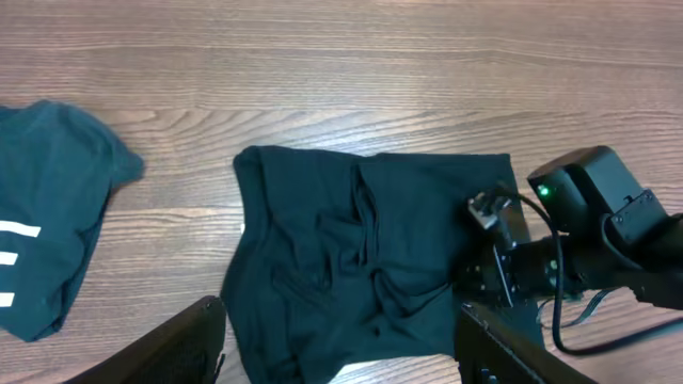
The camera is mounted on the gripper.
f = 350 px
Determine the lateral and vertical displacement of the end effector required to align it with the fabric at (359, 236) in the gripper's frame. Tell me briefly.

Shift 20mm right and 166mm down.

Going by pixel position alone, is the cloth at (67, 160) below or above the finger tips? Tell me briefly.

In the shot, the cloth at (67, 160) is above the finger tips.

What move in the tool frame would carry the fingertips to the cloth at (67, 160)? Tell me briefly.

Move 291mm left, 56mm down and 269mm forward.

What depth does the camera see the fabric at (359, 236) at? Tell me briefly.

About 431mm from the camera.

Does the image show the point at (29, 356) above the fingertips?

No.

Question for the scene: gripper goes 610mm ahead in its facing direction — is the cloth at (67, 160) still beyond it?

no

